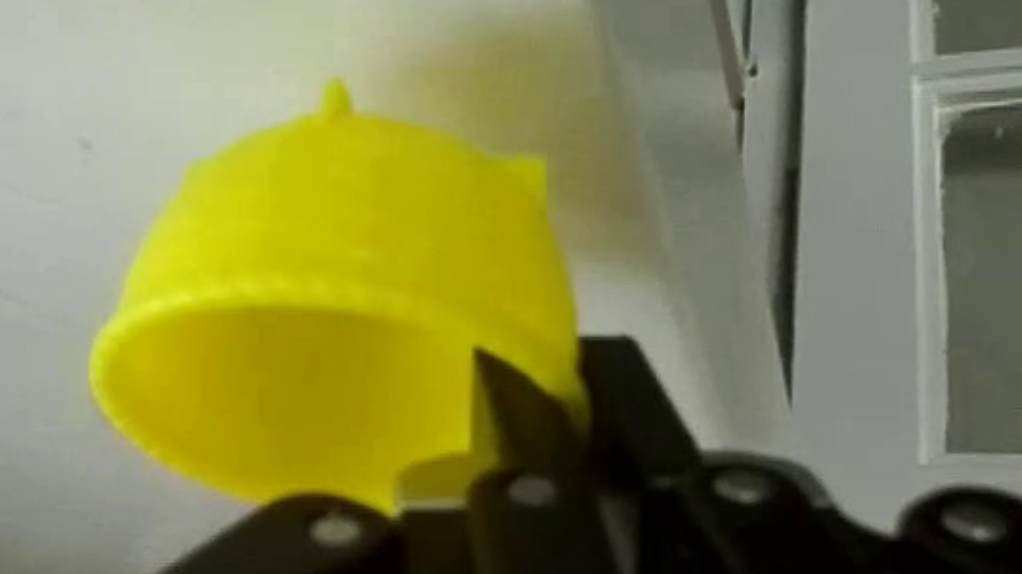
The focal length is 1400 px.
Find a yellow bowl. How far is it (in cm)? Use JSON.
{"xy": [349, 261], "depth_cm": 13.9}
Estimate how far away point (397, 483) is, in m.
0.179
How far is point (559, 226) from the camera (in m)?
0.200
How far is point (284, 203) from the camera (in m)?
0.145
